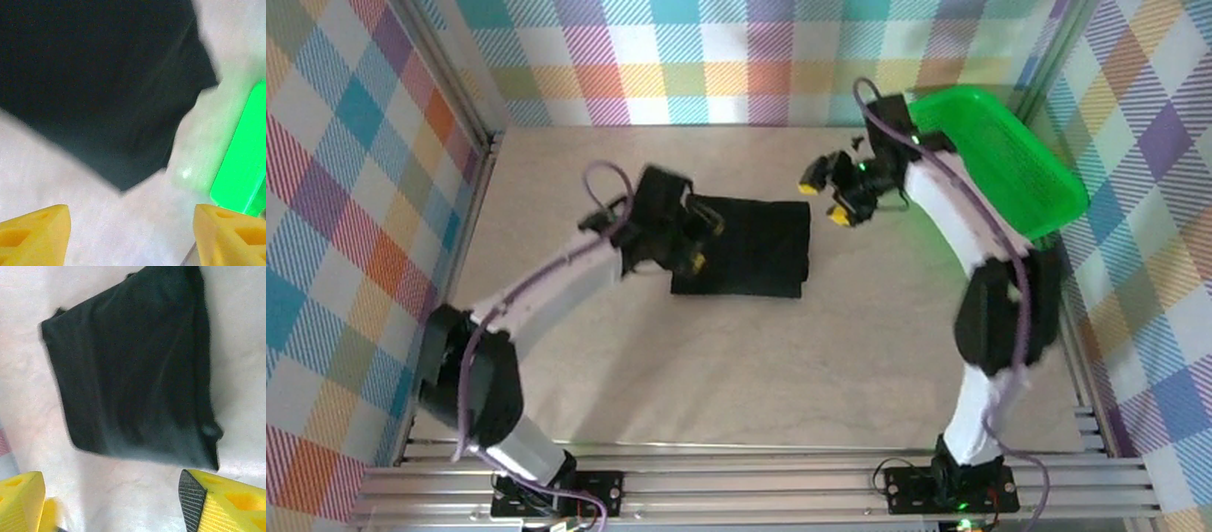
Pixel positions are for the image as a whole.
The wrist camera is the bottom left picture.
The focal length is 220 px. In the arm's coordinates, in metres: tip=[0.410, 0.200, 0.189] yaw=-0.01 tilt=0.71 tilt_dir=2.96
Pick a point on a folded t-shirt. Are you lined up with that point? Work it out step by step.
Folded t-shirt: pixel (133, 371)
Where the gripper would land if lowered vertically: (223, 388)
Gap right in the image ~ -0.083 m
Gap up in the image ~ 0.013 m
Image right, in the arm's axes = (cos(yaw), sin(yaw)) = (cos(-0.01), sin(-0.01)) = (1.000, -0.010)
Image up, in the arm's axes = (-sin(yaw), cos(yaw)) = (0.010, 1.000)
Move = gap right * image right + gap up * image up = -0.083 * (1.000, -0.010) + 0.013 * (0.010, 1.000) = (-0.083, 0.014) m
Goal = tip + move = (0.410, 0.200) + (-0.083, 0.014) = (0.327, 0.214) m
Length of the move = sqrt((-0.083)**2 + 0.014**2) = 0.084 m
Lined up (within 0.02 m)? 0.084 >= 0.02, so no
